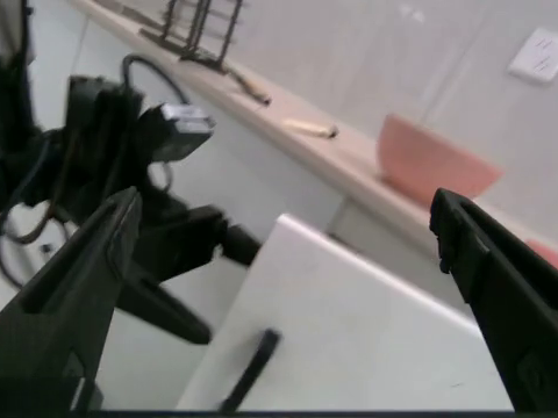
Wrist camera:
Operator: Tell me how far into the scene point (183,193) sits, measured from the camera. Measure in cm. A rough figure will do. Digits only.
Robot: 59
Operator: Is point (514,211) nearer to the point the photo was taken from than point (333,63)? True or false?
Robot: true
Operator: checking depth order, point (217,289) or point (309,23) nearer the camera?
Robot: point (217,289)
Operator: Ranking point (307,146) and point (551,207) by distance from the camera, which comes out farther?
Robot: point (551,207)
